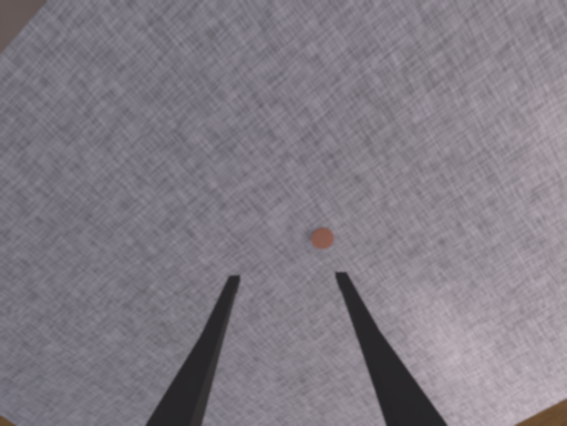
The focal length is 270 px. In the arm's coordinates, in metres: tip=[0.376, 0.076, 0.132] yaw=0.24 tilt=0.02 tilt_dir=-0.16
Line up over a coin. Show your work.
Coin: pixel (322, 237)
Spot straight below the gripper: (283, 220)
Offset right in the image ≈ 0.039 m
Offset up in the image ≈ -0.020 m
Image right, in the arm's axes = (cos(yaw), sin(yaw)) = (cos(0.24), sin(0.24)) = (0.971, 0.238)
Image up, in the arm's axes = (-sin(yaw), cos(yaw)) = (-0.238, 0.971)
Move = offset right · image right + offset up · image up = 0.039 · (0.971, 0.238) + (-0.020) · (-0.238, 0.971) = (0.043, -0.010) m
New position = tip + move = (0.376, 0.076) + (0.043, -0.010) = (0.419, 0.066) m
Distance to move = √(0.043² + (-0.010)²) = 0.044 m
Lined up before moving (within 0.02 m)? 0.044 ≥ 0.02, so no
